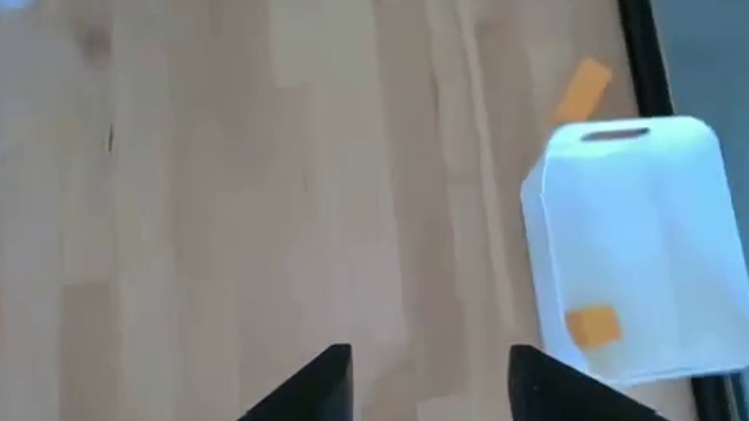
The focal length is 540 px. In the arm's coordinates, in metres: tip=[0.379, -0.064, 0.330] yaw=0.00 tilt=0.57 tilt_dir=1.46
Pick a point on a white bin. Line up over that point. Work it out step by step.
White bin: at (647, 255)
Spot straight below the gripper: (355, 384)
Gap right in the picture ≈ 0.263 m
Gap up in the picture ≈ 0.117 m
Picture right, in the arm's axes = (cos(yaw), sin(yaw)) = (cos(0.00), sin(0.00)) = (1.000, 0.000)
Picture up, in the arm's axes = (-sin(yaw), cos(yaw)) = (0.000, 1.000)
Move = gap right · picture right + gap up · picture up = 0.263 · (1.000, 0.000) + 0.117 · (0.000, 1.000) = (0.263, 0.117) m
Target = tip + move = (0.379, -0.064) + (0.263, 0.117) = (0.642, 0.053) m
Length of the move = √(0.263² + 0.117²) = 0.288 m
Lined up before moving (within 0.02 m)? 0.288 ≥ 0.02, so no
